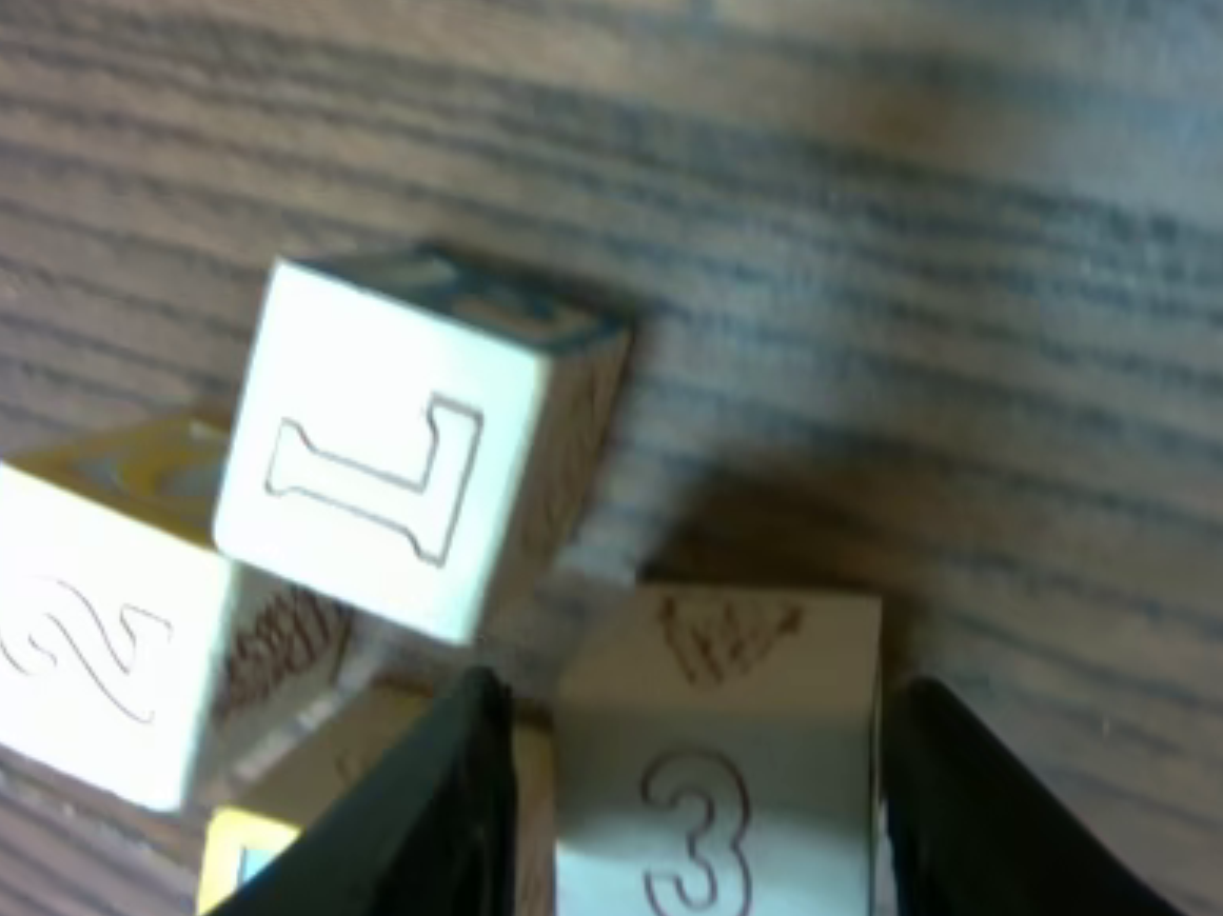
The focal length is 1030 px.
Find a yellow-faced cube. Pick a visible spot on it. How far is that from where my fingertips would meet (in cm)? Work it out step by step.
Where the fingertips would meet: at (725, 728), depth ≈ 9.5 cm
Yellow-faced cube: at (143, 652), depth ≈ 10.4 cm
Forward = object depth - fingertip depth = 10.4 - 9.5 = 0.9 cm
Right of the fingertips ≈ -6.0 cm
Down from the fingertips ≈ -0.4 cm
Distance = √(forward² + right² + down²) = √(0.9² + (-6.0)² + (-0.4)²) = 6.1 cm
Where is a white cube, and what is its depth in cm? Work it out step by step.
Pixel: (718, 687)
Edge pixels: (560, 756), (873, 756)
Apparent size = 873 - 560 = 313 px
Real size ≈ 2.8 cm
Depth = focal length × real size / apparent size = 1030 × 2.8 / 313 = 9.2 cm
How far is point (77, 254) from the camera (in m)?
0.135
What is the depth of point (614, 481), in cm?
12.5
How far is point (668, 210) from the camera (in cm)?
12.1
